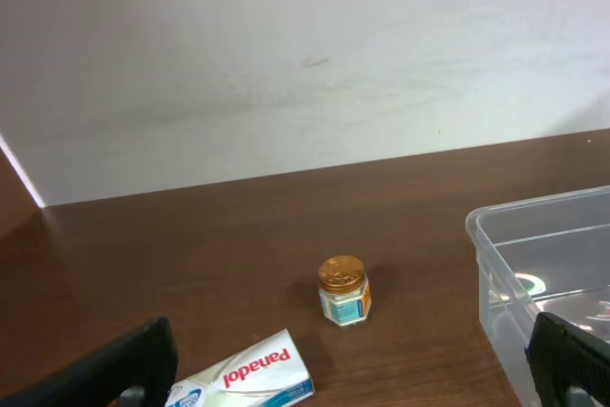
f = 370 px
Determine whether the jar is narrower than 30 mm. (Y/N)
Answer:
N
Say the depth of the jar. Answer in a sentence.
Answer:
The depth of the jar is 307 mm.
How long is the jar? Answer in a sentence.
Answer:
Along its longest axis, the jar measures 61 mm.
